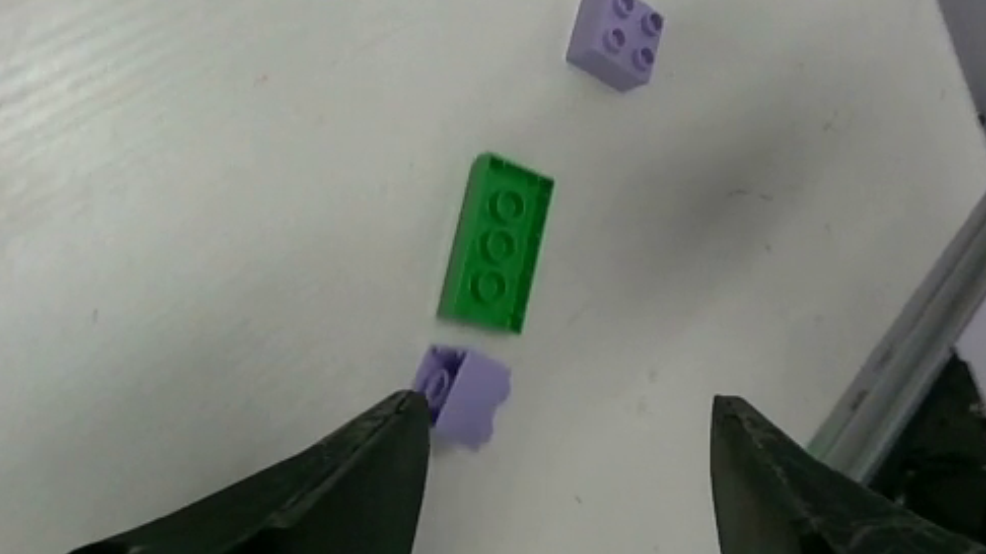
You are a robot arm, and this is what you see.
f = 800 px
The green brick lies roughly 17.4 cm from the fingertips.
In the gripper's forward direction, the gap from the tips to the lavender lego seen at column 617, row 29 measures 21.3 cm.
To line up with the lavender lego seen at column 617, row 29, the gripper must shift right.
